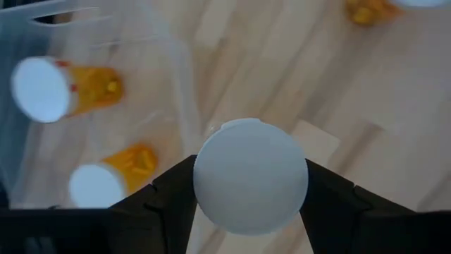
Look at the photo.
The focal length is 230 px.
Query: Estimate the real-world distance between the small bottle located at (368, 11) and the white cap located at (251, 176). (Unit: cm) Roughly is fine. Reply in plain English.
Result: From the small bottle located at (368, 11) to the white cap located at (251, 176) it is 17 cm.
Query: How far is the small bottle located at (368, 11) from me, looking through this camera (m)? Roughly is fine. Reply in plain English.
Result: The camera sees the small bottle located at (368, 11) at a depth of 0.17 m.
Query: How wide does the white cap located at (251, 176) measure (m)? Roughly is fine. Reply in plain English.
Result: A grasp on the white cap located at (251, 176) requires a jaw opening of about 0.04 m.
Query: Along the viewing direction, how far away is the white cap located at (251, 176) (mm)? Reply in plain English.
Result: Looking through the camera, the white cap located at (251, 176) is about 83 mm away.
